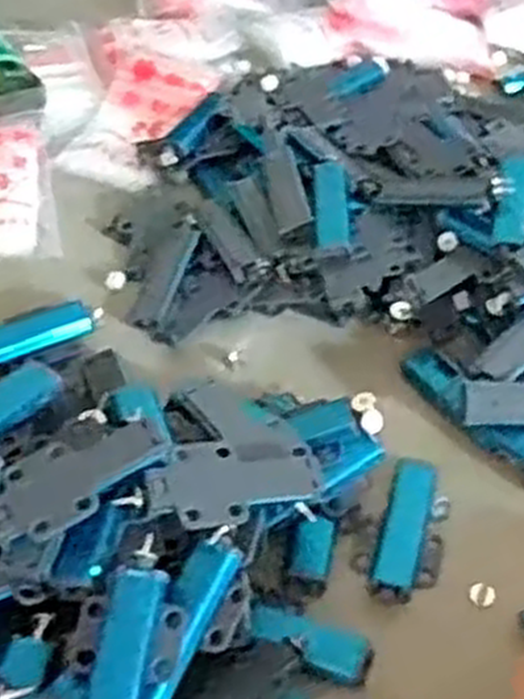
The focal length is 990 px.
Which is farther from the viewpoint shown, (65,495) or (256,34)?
(256,34)

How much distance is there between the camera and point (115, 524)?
1.425ft

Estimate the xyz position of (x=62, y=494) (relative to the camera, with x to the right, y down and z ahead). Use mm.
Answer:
(-83, 61, 431)

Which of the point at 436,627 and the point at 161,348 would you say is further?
the point at 161,348

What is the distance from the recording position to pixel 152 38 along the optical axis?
2.451ft

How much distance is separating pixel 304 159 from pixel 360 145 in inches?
1.59

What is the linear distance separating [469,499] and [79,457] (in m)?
0.201

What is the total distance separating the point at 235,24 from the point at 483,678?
54.2 centimetres

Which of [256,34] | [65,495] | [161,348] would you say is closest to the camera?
[65,495]

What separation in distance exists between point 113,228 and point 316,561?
27.0 centimetres

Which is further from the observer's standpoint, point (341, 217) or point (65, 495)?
point (341, 217)

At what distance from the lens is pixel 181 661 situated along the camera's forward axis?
410 millimetres

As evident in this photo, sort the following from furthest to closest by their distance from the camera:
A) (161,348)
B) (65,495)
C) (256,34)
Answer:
(256,34), (161,348), (65,495)

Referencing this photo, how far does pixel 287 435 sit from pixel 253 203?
0.197 m

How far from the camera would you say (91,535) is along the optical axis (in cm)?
43.2

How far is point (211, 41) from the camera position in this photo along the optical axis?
0.763 meters

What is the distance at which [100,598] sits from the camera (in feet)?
1.377

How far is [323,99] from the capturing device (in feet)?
2.334

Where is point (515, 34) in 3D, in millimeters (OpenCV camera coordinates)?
(206, -256, 784)

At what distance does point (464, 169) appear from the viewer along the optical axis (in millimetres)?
612

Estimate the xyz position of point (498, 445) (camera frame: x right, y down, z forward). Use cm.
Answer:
(12.6, 5.1, 51.8)

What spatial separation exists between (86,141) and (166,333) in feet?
0.593

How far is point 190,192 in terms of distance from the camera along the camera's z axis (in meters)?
0.655
